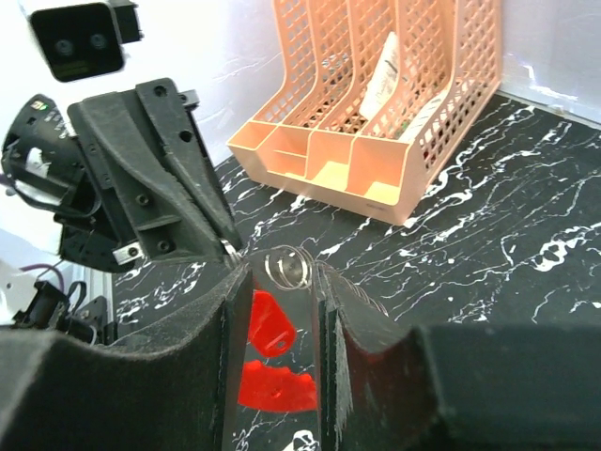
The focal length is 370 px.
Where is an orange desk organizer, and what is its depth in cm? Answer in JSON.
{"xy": [310, 146], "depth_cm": 54.8}
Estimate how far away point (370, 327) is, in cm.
8.1
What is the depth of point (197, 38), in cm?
66.7
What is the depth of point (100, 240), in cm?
31.6
